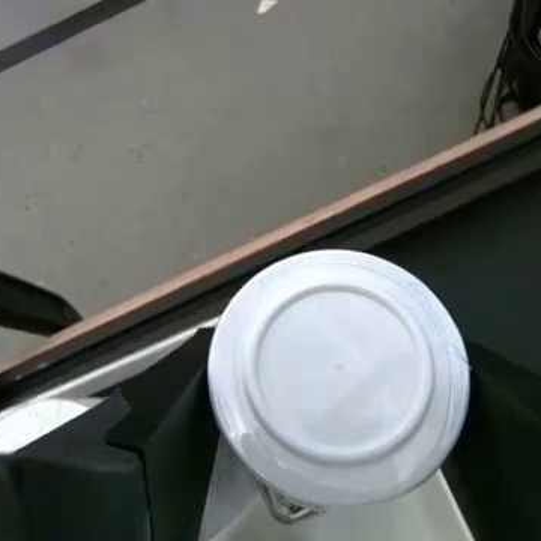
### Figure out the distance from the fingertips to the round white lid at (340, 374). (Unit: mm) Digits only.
26

